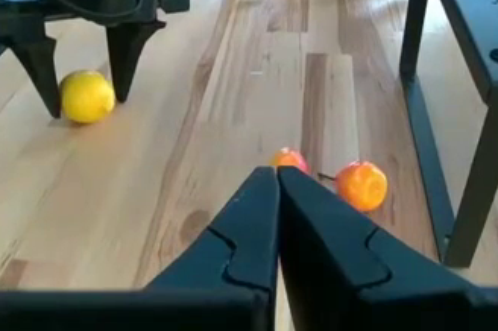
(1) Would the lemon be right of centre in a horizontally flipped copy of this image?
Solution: Yes
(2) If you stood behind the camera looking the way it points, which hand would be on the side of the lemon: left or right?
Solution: Left
